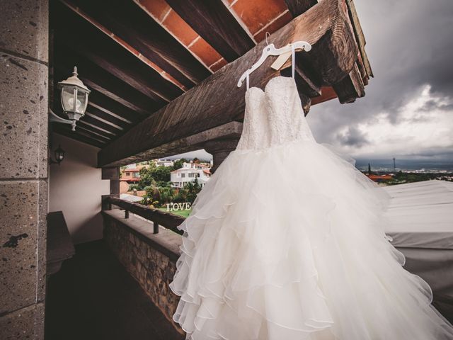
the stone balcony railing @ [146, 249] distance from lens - 231.3 centimetres
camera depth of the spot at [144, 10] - 113.8 centimetres
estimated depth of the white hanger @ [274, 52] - 97.0 centimetres
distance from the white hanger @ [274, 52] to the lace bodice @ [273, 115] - 30.4 centimetres
